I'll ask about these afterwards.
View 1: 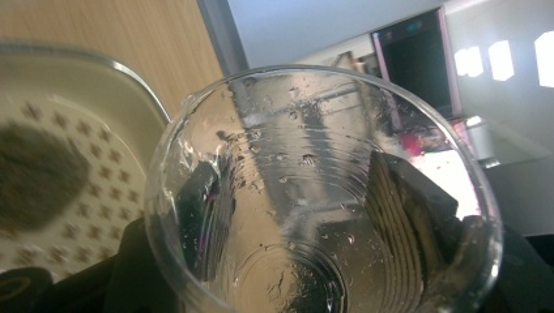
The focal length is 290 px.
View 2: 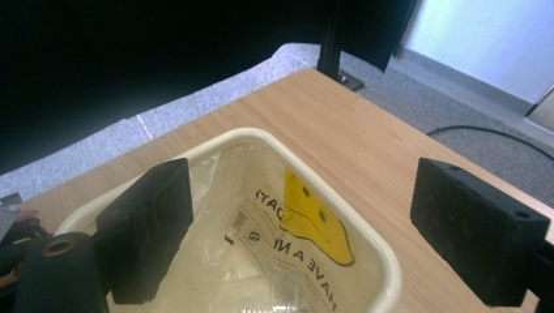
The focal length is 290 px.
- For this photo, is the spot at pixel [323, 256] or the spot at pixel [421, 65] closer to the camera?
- The spot at pixel [323, 256]
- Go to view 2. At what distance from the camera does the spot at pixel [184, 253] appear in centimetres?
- 24.1 centimetres
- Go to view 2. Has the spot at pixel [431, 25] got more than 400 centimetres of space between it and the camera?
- No
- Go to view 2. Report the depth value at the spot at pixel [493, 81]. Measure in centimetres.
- 152.1 centimetres
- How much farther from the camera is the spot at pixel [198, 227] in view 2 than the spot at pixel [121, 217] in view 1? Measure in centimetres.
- 8.5 centimetres
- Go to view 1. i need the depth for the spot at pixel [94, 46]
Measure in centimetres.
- 27.4 centimetres
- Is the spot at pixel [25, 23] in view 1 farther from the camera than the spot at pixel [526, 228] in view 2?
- Yes
